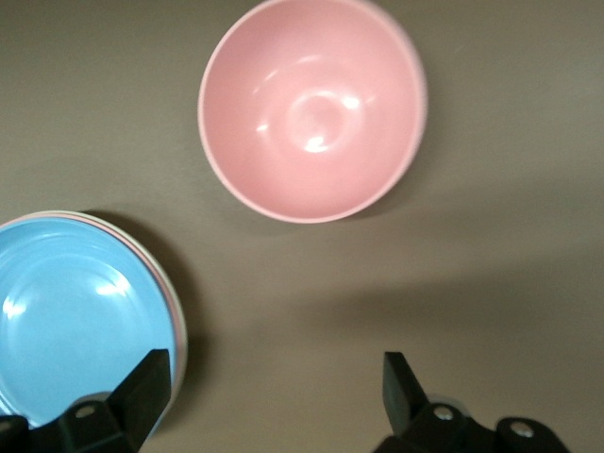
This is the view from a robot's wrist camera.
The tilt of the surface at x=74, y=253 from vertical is 72 deg.
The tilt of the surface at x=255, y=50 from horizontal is 54 deg.
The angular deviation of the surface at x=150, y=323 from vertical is 67 deg.
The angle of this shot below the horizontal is 80 deg.
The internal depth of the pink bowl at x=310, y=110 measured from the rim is 43 millimetres.
